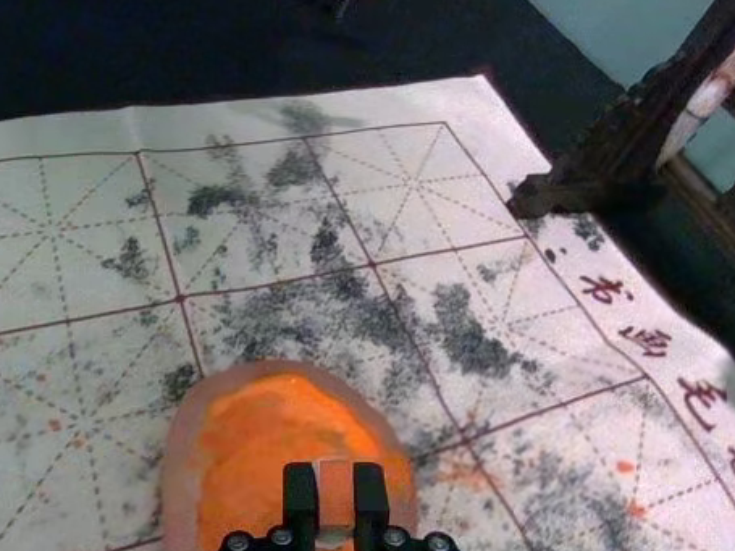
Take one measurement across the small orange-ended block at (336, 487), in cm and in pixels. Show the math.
Physical size ≈ 1.6 cm
Edges: (336, 459), (336, 527)
Size in the image = 527 - 459 = 68 px
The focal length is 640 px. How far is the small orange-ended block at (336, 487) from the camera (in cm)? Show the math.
Depth = focal length * physical size / size in the image = 640 * 1.6 / 68 = 15.1 cm
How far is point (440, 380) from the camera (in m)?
0.285
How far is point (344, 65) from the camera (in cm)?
42.8
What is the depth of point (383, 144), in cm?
38.4
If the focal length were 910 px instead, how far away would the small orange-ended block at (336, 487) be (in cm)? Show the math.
Depth = focal length * physical size / size in the image = 910 * 1.6 / 68 = 21.4 cm
